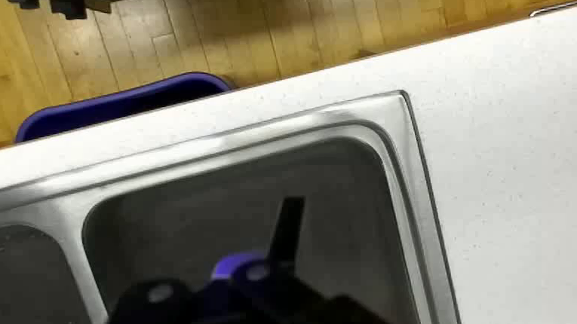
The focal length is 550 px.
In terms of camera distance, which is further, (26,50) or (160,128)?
(26,50)

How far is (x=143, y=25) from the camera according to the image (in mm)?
1468

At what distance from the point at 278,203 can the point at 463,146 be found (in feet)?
0.91

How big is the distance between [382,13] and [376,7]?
22 mm

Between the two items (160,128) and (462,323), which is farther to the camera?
(462,323)

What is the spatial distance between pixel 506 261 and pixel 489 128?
0.567 feet

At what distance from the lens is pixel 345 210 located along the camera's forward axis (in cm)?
78.2

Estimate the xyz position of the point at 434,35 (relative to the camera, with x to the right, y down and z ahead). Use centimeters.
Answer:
(40.5, -35.2, 148.1)

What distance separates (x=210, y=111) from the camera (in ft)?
2.05

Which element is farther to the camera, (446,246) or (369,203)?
(369,203)

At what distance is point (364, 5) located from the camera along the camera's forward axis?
1460 mm

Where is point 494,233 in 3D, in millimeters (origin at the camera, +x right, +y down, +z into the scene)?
(254, 89, 658)

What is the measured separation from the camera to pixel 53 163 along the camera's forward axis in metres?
0.64

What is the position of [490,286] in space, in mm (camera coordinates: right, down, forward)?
(256, 158, 675)

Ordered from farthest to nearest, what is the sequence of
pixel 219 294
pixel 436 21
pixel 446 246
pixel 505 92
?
pixel 436 21 → pixel 446 246 → pixel 505 92 → pixel 219 294

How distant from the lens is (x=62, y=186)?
25.22 inches

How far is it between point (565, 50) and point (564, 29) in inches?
0.95

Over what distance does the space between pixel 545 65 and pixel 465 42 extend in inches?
3.96

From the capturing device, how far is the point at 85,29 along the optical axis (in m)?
1.47

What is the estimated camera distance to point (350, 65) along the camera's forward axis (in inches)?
24.14

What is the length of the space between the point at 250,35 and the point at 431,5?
499 mm

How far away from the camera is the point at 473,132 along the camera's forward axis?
62.8 centimetres

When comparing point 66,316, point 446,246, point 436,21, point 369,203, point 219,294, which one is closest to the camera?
point 219,294
